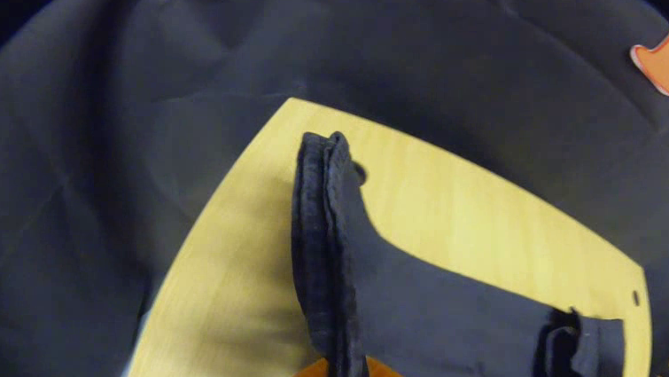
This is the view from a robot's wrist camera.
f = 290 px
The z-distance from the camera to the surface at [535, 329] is 300 millimetres.
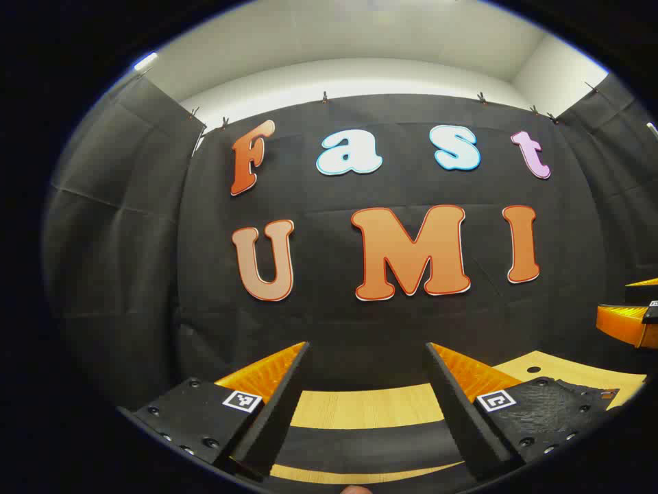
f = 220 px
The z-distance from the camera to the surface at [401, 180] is 735 millimetres.
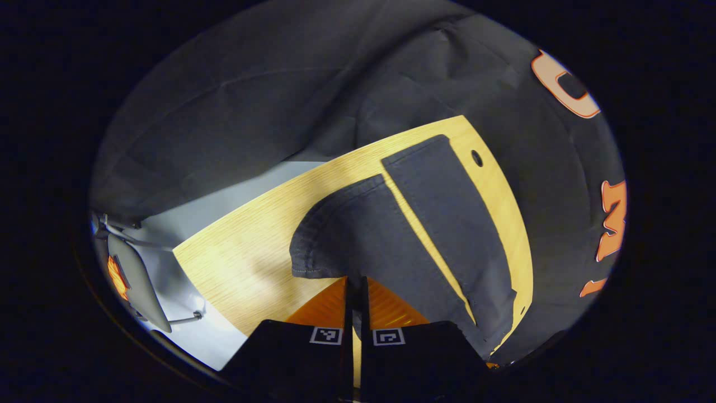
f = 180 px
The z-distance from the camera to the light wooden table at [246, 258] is 144 millimetres.
